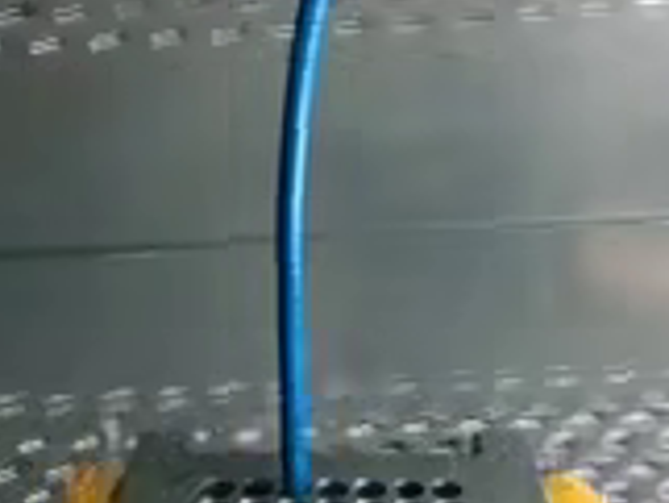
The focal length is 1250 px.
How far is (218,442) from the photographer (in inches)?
17.58

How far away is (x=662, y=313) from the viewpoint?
0.43 metres

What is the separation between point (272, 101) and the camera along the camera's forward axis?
419 millimetres

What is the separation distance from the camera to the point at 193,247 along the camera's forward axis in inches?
16.97

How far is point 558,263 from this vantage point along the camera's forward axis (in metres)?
0.43

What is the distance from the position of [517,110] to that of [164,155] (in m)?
0.12

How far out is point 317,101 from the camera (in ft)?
1.38

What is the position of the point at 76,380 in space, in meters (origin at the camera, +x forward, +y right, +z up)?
(0.442, -0.092, -0.046)

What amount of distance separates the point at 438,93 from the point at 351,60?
3.1 centimetres

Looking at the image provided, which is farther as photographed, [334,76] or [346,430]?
[346,430]

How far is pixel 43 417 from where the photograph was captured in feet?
1.46

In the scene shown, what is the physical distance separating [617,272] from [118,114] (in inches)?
6.99

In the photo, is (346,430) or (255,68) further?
(346,430)

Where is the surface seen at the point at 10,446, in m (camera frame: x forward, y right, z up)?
(0.448, -0.117, -0.071)

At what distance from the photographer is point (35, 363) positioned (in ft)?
1.45

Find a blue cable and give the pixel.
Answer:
[301, 110]

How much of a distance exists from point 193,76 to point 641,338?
0.18m
